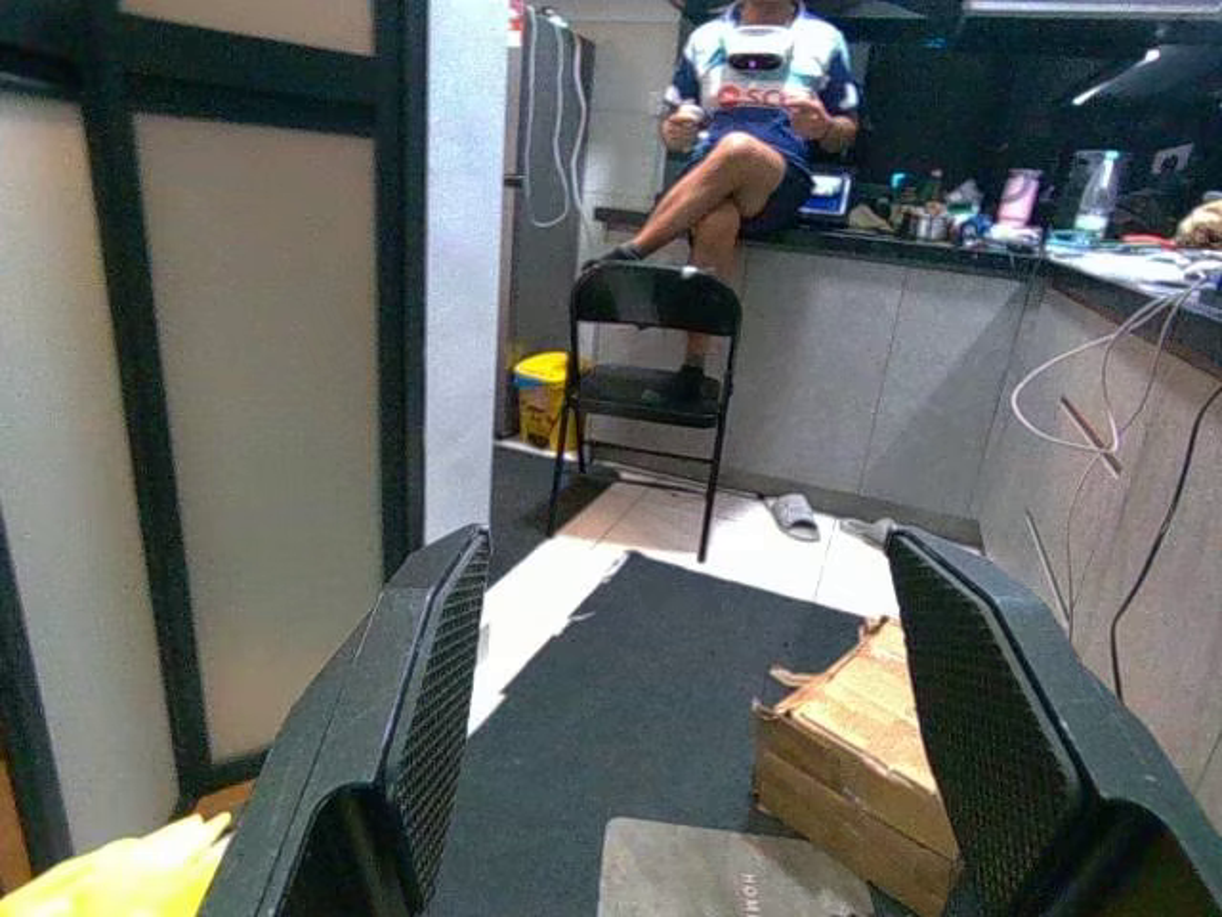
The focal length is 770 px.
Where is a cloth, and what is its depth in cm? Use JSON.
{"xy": [739, 100], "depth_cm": 179.8}
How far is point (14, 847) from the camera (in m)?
0.738
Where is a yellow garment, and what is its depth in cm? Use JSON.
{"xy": [155, 874], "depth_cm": 41.4}
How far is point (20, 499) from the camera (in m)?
0.726
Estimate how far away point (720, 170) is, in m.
1.611
